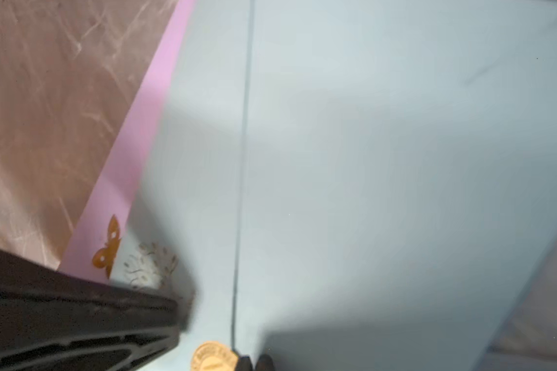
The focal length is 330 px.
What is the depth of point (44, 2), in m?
0.171
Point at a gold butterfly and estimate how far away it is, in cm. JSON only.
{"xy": [108, 249], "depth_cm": 14.1}
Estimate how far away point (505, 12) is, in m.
0.071
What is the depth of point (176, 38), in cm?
11.9
